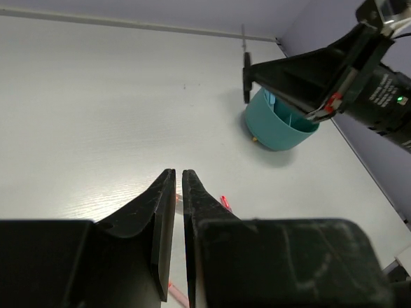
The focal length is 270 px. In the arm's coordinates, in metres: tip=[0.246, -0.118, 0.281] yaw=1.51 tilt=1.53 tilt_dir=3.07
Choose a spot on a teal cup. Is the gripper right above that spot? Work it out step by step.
Teal cup: at (278, 129)
Where the gripper would land: (102, 271)
Offset right in the image ≈ 0.284 m
Offset up in the image ≈ 0.272 m
Image right, in the arm's axes = (cos(yaw), sin(yaw)) = (cos(1.51), sin(1.51)) = (0.061, 0.998)
Image up, in the arm's axes = (-sin(yaw), cos(yaw)) = (-0.998, 0.061)
Move = offset right × image right + offset up × image up = 0.284 × (0.061, 0.998) + 0.272 × (-0.998, 0.061) = (-0.254, 0.300) m
Target = tip + move = (0.246, -0.118) + (-0.254, 0.300) = (-0.008, 0.182) m
Distance to move = √((-0.254)² + 0.300²) = 0.393 m
Lined up (within 0.02 m)? 0.393 ≥ 0.02, so no
